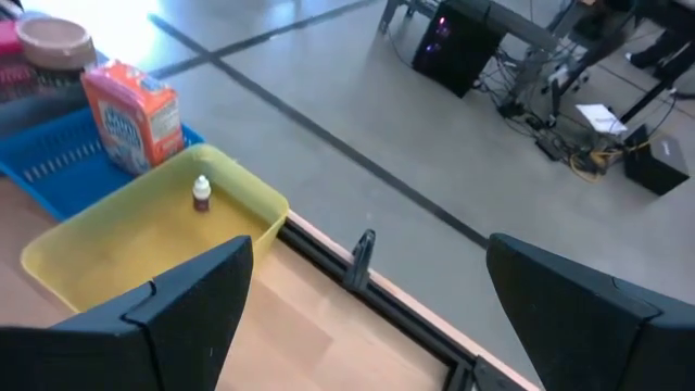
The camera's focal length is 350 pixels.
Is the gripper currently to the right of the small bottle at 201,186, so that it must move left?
Yes
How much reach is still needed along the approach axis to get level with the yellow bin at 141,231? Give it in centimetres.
22 cm
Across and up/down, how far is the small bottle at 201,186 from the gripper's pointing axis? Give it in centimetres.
16 cm left / 7 cm down
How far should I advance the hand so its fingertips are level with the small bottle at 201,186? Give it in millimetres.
248 mm
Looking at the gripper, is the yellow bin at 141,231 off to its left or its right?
Left
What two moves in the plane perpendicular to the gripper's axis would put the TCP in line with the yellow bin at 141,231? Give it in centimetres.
22 cm left / 11 cm down
